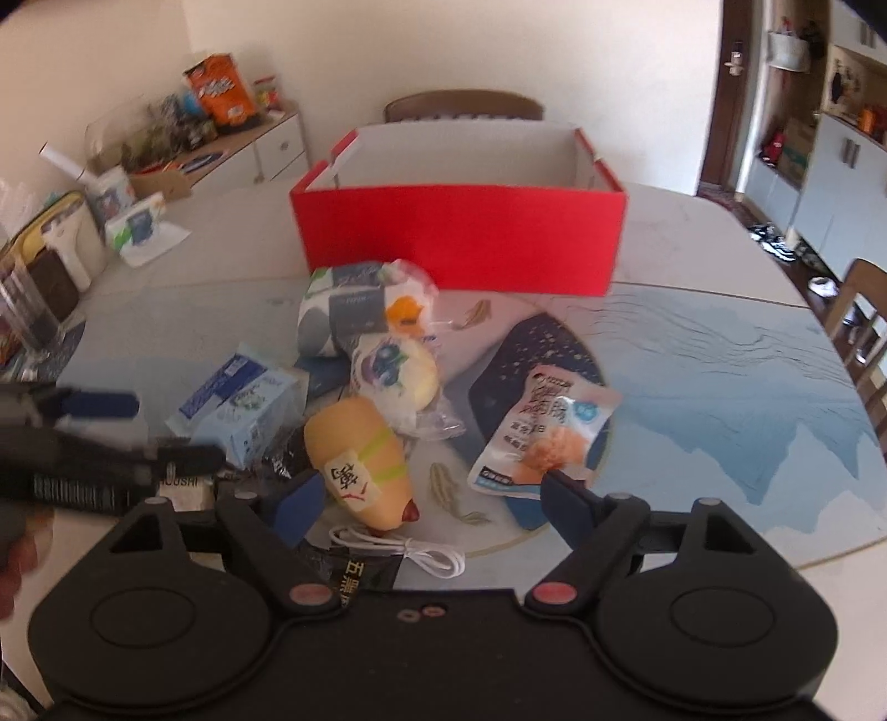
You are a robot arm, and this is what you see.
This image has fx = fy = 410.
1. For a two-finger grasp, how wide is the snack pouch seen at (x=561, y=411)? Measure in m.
0.06
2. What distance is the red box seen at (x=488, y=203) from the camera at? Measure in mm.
303
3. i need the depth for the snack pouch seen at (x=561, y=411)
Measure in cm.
26
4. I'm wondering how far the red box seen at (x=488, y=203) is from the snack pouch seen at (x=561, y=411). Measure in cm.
17
